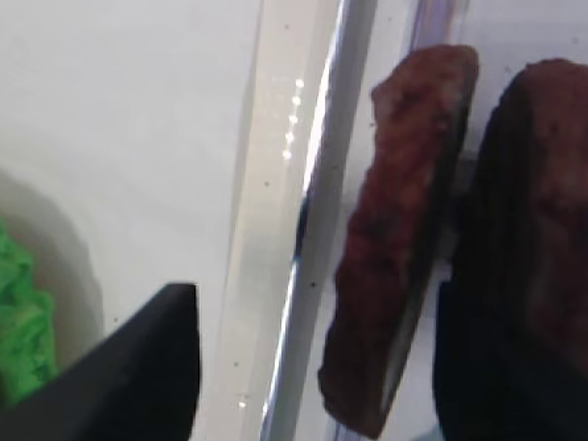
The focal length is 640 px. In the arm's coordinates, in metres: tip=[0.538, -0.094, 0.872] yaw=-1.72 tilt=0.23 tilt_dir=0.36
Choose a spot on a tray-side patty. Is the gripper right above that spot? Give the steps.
Tray-side patty: pixel (402, 239)
Spot straight below the gripper: (315, 324)
Offset right in the image ≈ 0.015 m
Offset up in the image ≈ 0.018 m
Image right, in the arm's axes = (cos(yaw), sin(yaw)) = (cos(-1.72), sin(-1.72)) = (-0.149, -0.989)
Image up, in the arm's axes = (-sin(yaw), cos(yaw)) = (0.989, -0.149)
Move = offset right × image right + offset up × image up = 0.015 × (-0.149, -0.989) + 0.018 × (0.989, -0.149) = (0.016, -0.018) m
Goal = tip + move = (0.538, -0.094) + (0.016, -0.018) = (0.554, -0.112) m
Length of the move = √(0.016² + (-0.018)²) = 0.024 m
Lined up (within 0.02 m)? 0.024 ≥ 0.02, so no
